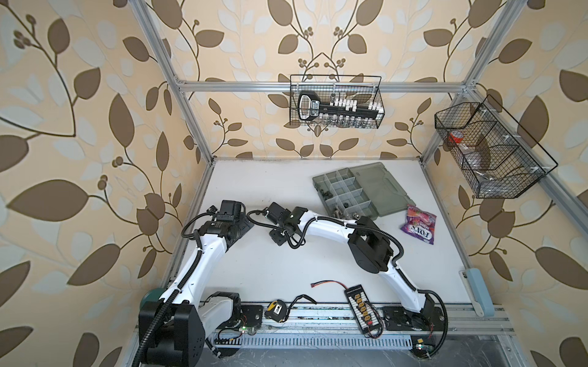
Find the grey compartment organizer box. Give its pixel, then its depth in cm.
(371, 188), 109.0 cm
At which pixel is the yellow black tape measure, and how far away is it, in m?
(276, 307), 0.750 m
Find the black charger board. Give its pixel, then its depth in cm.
(356, 295), 77.9 cm
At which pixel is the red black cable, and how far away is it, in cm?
(315, 283), 82.7 cm
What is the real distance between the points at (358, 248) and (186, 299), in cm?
37.4
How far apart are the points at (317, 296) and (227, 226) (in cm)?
43.8
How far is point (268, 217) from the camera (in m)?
0.763
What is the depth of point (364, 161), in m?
1.229
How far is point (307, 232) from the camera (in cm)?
66.1
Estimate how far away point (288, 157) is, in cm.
125.4
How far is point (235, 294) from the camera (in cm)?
67.9
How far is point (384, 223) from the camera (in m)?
0.982
